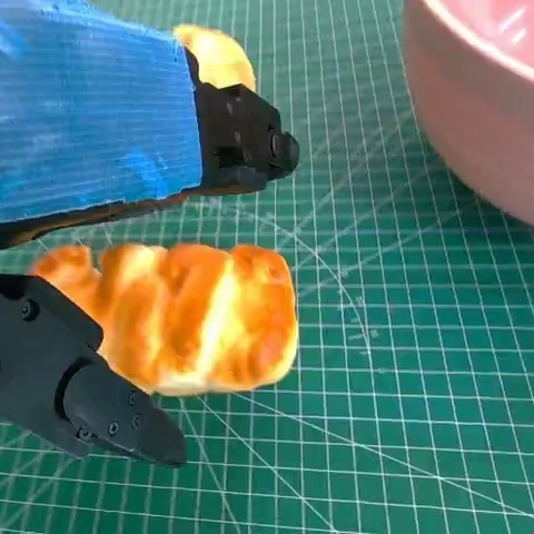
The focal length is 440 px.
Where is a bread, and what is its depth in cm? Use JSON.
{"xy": [196, 317], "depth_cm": 15.6}
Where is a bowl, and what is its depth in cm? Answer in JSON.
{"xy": [483, 58], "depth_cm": 13.4}
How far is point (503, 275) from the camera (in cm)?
19.2
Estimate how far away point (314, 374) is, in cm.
18.3
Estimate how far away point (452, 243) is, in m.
0.203
